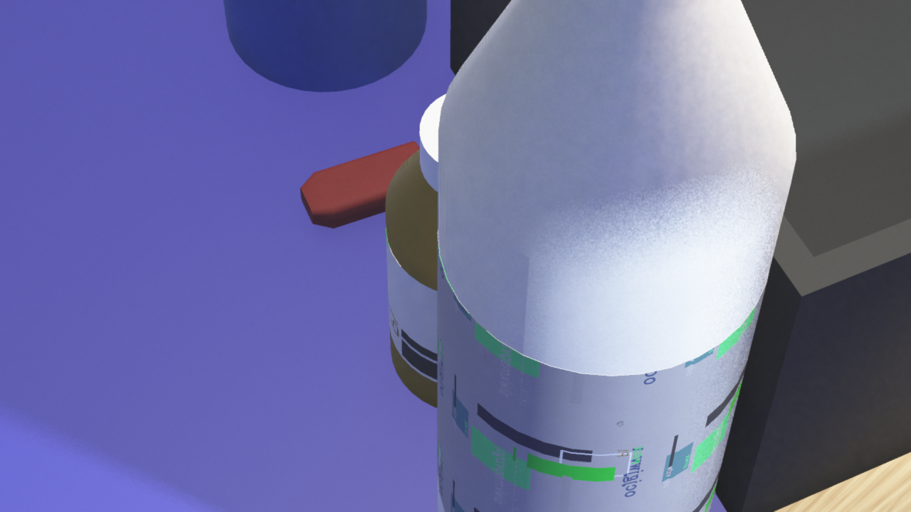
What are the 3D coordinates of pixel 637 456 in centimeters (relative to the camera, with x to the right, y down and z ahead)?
(4.2, 4.7, 43.2)

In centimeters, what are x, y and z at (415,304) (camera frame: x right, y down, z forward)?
(-1.2, 1.4, 53.3)

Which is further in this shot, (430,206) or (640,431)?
(430,206)

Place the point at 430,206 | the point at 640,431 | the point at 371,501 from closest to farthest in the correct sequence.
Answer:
1. the point at 640,431
2. the point at 430,206
3. the point at 371,501

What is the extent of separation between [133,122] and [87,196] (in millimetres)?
34

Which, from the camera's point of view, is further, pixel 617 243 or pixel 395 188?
pixel 395 188

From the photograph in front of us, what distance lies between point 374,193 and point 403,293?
7.9 centimetres

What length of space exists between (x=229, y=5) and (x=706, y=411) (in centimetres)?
27.7

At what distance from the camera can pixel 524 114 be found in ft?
1.194

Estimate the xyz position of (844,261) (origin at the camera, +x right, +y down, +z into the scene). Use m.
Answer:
(0.096, 0.001, 0.457)

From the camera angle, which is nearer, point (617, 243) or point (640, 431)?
point (617, 243)

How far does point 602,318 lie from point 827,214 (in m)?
0.248

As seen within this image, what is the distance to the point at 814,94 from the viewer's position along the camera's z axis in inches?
25.34

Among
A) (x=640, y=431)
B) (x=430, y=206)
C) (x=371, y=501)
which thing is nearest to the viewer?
(x=640, y=431)

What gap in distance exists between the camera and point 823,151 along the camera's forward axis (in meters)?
0.629

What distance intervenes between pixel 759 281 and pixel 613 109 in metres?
0.070

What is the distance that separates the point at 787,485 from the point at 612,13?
235 millimetres

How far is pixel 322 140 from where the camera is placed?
2.079 ft

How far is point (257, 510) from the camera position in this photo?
1.805 ft

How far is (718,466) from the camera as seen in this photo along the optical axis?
47.7 cm

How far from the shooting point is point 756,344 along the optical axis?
0.487 metres

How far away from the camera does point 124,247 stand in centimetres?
60.6

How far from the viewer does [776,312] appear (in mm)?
468
